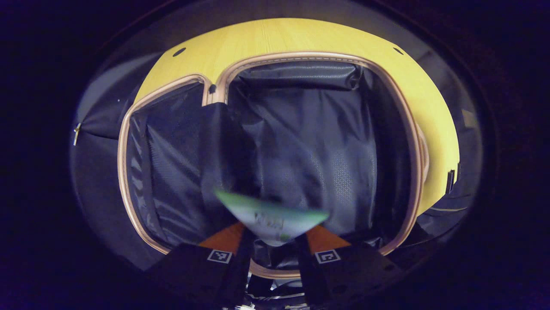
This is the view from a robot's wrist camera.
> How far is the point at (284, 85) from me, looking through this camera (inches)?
Looks like 6.1 in.
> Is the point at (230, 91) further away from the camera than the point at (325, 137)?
no
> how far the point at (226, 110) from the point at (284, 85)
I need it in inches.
approx 3.4 in
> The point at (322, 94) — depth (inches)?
The camera is 6.5 in from the point at (322, 94).
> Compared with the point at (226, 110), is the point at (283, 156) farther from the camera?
yes
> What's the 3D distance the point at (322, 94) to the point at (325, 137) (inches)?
Close to 2.8 in.
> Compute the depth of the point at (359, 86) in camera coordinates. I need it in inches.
Estimated at 5.8 in.
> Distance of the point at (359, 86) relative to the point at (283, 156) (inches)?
Looks like 6.4 in.
